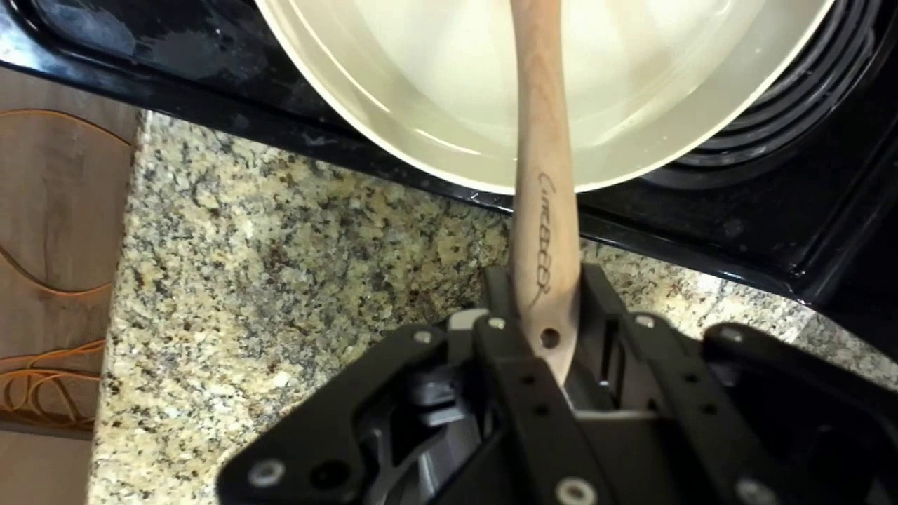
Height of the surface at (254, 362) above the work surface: 0 centimetres
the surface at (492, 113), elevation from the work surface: 7 centimetres
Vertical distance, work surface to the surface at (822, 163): 5 centimetres
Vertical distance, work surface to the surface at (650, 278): 0 centimetres
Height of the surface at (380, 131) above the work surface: 11 centimetres
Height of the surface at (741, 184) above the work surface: 5 centimetres
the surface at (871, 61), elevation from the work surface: 6 centimetres
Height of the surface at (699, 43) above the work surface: 8 centimetres
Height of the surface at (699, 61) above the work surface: 8 centimetres
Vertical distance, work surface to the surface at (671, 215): 5 centimetres
